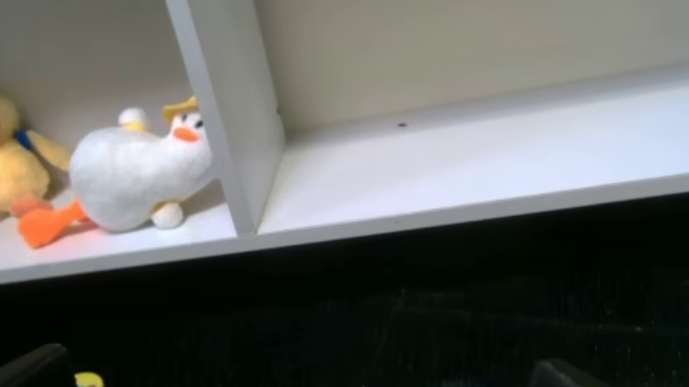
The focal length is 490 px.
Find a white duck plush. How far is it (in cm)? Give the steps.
Location: (139, 171)
Opposite edges: (103, 129), (122, 230)
Size in pixels = √((122 - 103)² + (230 - 129)²) = 103 px
Physical size ≈ 7.4 cm
Distance = focal length · physical size / size in pixels = 490 · 7.4 / 103 = 35.2 cm
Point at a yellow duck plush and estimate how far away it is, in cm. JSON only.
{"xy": [3, 171], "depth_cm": 42.4}
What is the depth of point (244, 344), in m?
0.359
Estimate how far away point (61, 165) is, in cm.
46.2
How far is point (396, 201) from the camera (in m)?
0.318
